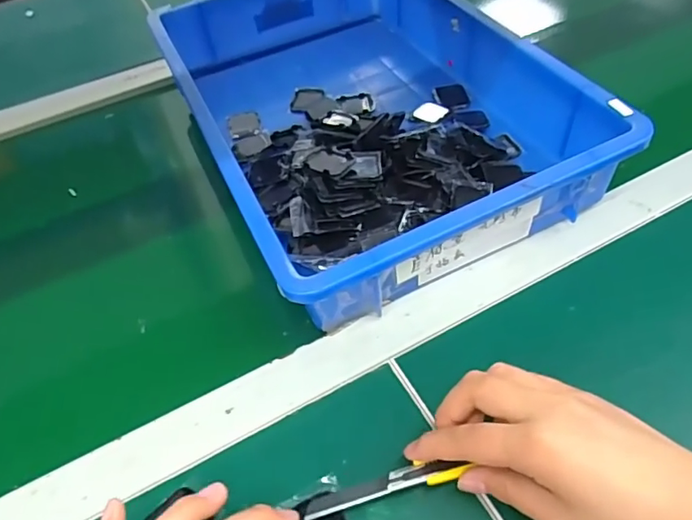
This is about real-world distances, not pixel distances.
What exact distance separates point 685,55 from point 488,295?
0.49 metres

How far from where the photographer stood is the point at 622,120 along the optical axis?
0.40m

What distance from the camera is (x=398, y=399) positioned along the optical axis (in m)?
0.35

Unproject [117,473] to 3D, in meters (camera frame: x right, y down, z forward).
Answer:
(-0.140, 0.130, 0.338)

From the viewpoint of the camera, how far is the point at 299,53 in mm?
669

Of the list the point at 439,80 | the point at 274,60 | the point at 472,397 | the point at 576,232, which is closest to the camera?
the point at 472,397

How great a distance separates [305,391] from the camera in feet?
1.20

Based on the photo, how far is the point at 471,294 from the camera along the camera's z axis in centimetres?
40.4

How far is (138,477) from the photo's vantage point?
0.33 meters

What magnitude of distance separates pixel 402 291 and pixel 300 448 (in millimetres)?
131

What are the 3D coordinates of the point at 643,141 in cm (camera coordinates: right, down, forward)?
(21.1, -8.4, 38.2)

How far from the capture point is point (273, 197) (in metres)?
0.46

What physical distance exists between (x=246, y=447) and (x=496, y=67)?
1.316 ft

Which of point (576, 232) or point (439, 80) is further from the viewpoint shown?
point (439, 80)

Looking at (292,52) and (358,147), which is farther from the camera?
(292,52)

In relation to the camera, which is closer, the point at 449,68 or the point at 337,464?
the point at 337,464

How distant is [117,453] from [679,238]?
433mm

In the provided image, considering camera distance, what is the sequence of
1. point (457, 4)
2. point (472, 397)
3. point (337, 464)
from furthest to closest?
point (457, 4) > point (337, 464) > point (472, 397)

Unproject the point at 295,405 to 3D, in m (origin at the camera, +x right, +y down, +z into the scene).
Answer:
(-0.033, 0.096, 0.361)

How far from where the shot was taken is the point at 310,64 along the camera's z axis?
653mm

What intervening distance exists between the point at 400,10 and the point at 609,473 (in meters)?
0.56

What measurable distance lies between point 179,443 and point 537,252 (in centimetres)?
29.0

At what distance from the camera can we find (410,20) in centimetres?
62.7
